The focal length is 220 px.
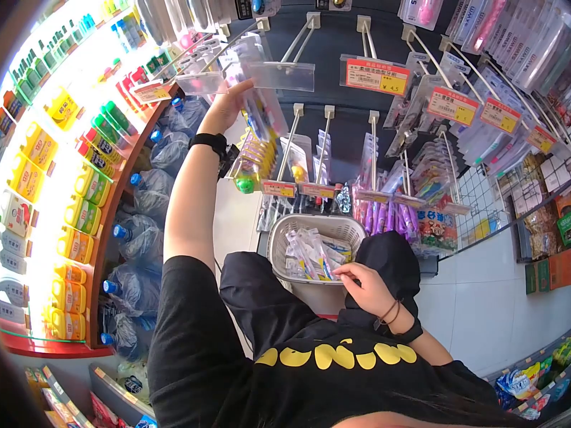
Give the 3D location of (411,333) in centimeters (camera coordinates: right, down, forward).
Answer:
(21.6, 21.3, 29.7)

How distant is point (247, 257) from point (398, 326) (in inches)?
17.21

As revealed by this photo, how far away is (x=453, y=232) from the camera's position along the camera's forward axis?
0.71 m

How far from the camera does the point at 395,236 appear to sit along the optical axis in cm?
56.4

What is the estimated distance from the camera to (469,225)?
2.198 ft

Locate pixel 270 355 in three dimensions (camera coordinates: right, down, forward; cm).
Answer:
(-2.5, 18.2, 24.0)

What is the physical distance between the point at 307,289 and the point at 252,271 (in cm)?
54.4

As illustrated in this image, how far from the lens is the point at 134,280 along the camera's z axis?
79.3 cm

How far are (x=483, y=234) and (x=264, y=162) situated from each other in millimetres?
827

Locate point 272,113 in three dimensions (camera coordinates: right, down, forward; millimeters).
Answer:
(-32, -211, 428)

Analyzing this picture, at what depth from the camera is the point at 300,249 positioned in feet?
2.93

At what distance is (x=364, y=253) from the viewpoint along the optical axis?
2.049 ft

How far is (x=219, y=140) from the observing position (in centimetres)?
35.7

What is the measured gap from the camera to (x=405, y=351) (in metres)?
0.22

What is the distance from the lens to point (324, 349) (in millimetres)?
251
